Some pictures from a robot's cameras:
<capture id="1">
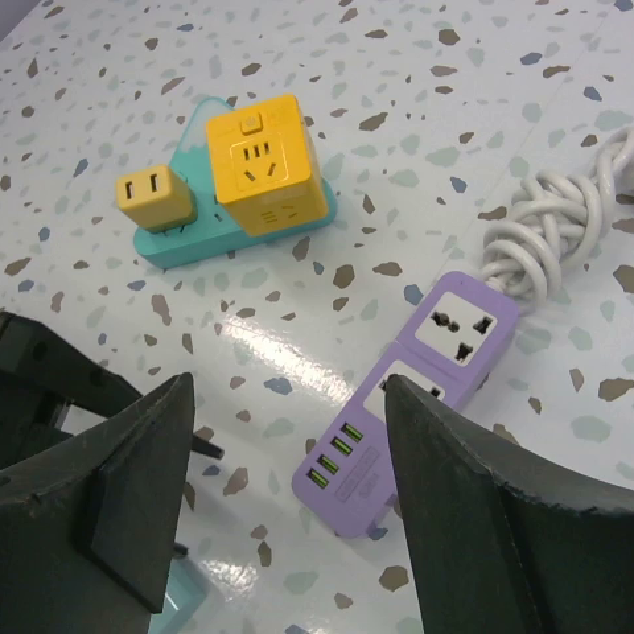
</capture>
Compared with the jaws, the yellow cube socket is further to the left in the image.
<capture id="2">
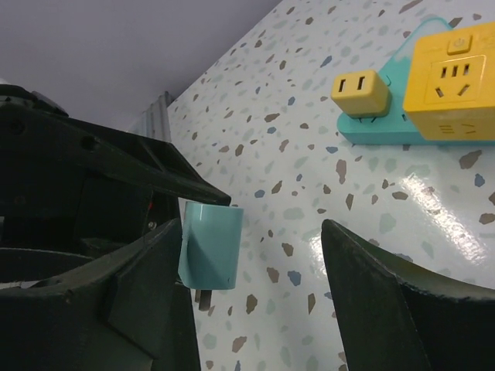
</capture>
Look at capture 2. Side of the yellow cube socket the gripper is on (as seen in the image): left
